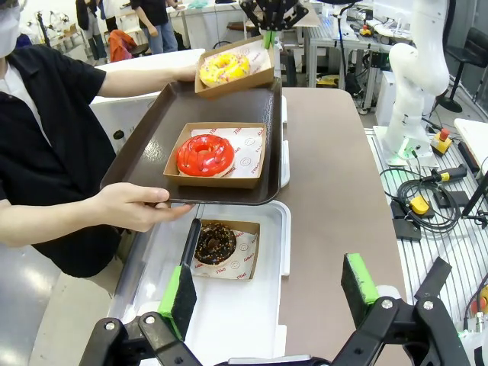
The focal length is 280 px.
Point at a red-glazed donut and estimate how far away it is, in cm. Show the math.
Position in the image: (206, 155)
Opposite edges: (177, 155), (234, 155)
Size in pixels = 234 − 177 = 57 px
Physical size ≈ 8.7 cm
Distance = focal length × physical size / size in pixels = 280 × 8.7 / 57 = 42.7 cm
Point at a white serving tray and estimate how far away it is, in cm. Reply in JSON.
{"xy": [234, 319], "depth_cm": 45.7}
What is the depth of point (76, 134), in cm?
52.0
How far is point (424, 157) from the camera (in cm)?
87.6
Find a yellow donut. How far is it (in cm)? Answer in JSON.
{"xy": [226, 68], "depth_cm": 46.5}
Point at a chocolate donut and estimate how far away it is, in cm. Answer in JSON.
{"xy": [217, 243], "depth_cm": 54.7}
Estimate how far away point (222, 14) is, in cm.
335.2
